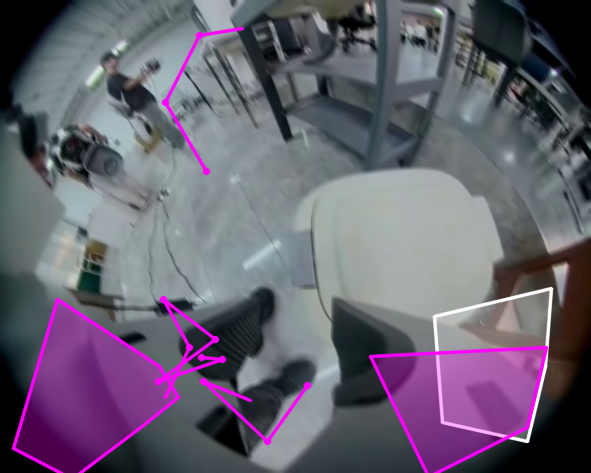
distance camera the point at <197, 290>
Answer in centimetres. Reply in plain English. It's roughly 62.8 centimetres from the lens.
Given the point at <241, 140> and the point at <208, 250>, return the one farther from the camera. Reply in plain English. The point at <241, 140> sits farther back.
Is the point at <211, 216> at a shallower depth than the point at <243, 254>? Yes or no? no
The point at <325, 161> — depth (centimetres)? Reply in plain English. Approximately 69.4 centimetres.
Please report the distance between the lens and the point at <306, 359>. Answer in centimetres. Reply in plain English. That's 42.7 centimetres.
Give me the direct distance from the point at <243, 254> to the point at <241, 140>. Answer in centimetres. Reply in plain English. Looks like 94.9 centimetres.
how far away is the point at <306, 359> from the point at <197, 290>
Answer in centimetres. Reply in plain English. I'd say 63.3 centimetres.
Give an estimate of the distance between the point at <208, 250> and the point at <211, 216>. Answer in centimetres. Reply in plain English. Around 21.3 centimetres.
